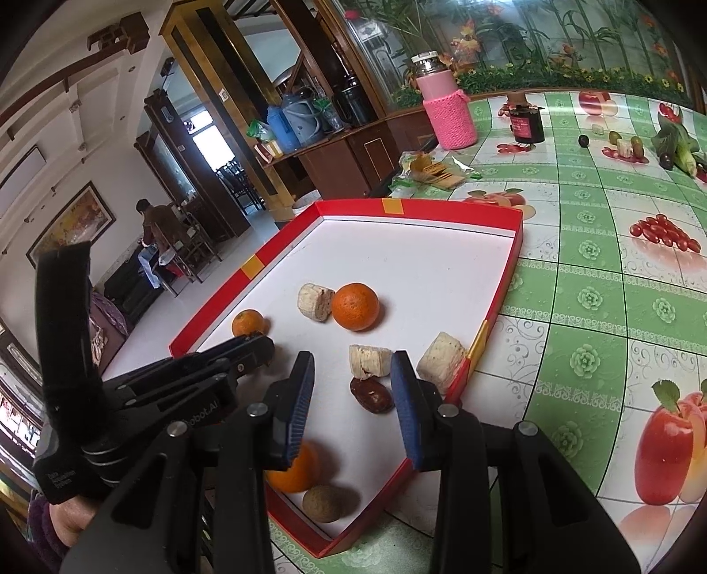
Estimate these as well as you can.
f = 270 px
Quick one: the point at (402, 285) or the point at (216, 364), which is farther out from the camera? The point at (402, 285) sits farther back.
How much distance separates the camera from the point at (194, 196)? Round it. Estimated at 331 centimeters.
Let me know the depth of the point at (300, 390). Round it. 9 centimeters or so.
How far off is the point at (206, 322) from whoever took this picture? Round it. I'd estimate 27 centimeters.
